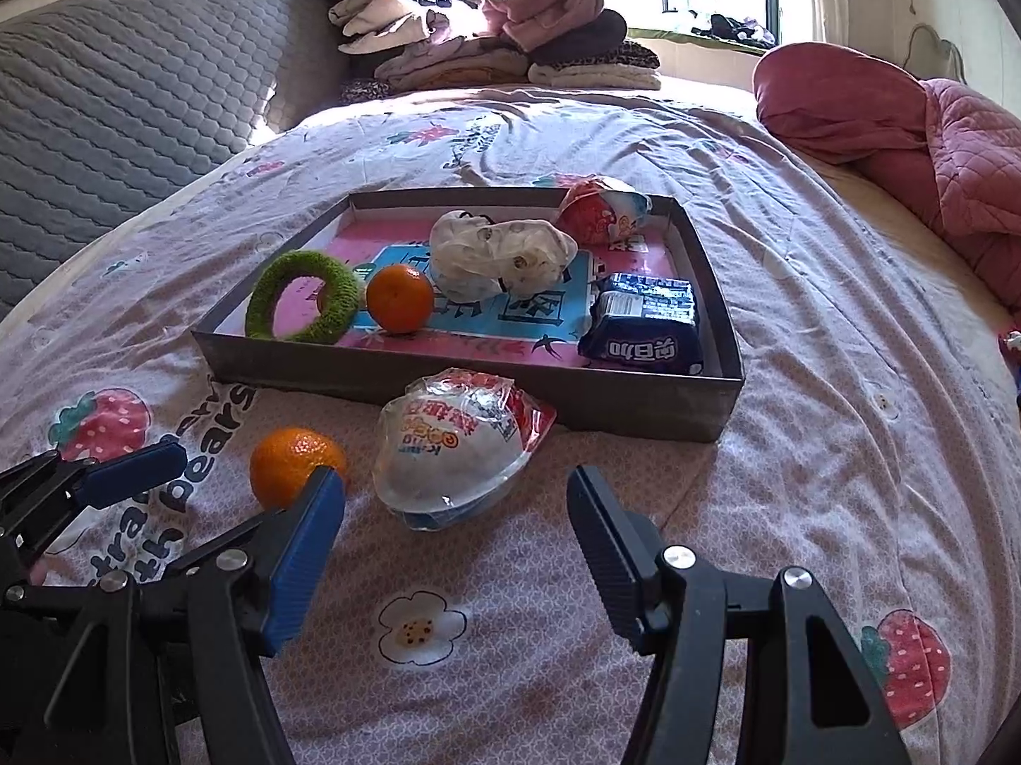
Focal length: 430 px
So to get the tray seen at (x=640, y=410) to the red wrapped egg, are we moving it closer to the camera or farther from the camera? farther
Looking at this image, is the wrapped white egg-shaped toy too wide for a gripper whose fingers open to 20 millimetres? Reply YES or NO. YES
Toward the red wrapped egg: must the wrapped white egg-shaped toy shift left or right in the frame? right
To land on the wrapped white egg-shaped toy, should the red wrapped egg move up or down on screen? down
